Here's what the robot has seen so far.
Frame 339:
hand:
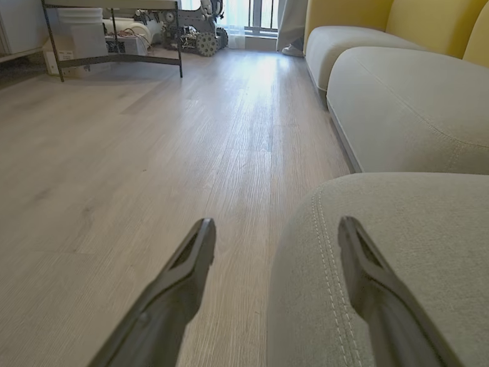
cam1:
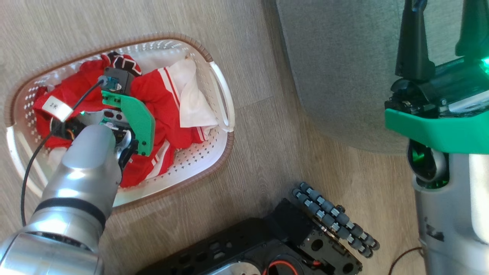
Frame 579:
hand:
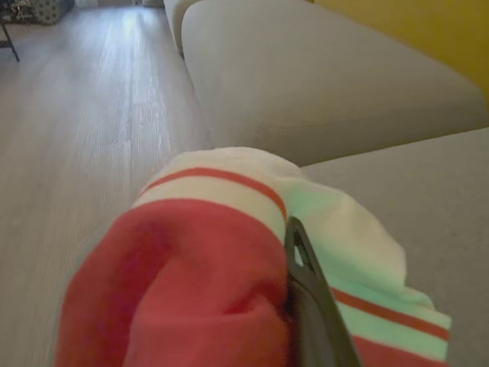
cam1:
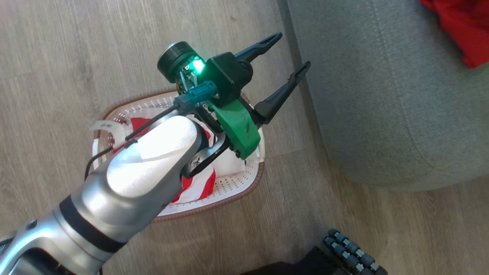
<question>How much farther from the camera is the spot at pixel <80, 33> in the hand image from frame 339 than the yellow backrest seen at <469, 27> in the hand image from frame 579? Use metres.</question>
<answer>1.27 metres</answer>
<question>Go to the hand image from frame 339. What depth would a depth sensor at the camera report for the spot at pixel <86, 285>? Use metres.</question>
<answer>About 0.65 metres</answer>
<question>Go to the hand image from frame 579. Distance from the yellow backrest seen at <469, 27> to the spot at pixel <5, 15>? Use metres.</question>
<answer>About 3.04 metres</answer>
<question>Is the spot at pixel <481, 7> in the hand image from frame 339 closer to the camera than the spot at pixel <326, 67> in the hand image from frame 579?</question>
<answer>No</answer>
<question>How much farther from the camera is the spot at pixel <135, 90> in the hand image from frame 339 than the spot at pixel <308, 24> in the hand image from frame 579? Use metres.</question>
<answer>0.89 metres</answer>
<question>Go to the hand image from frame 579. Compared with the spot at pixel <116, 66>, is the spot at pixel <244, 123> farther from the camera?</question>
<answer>No</answer>
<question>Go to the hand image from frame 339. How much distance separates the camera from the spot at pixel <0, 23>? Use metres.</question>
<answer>About 1.63 metres</answer>
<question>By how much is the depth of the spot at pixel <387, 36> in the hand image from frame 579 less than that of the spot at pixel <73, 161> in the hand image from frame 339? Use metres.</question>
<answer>0.21 metres</answer>
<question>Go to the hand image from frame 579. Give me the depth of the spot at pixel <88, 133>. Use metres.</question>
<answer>About 1.16 metres</answer>
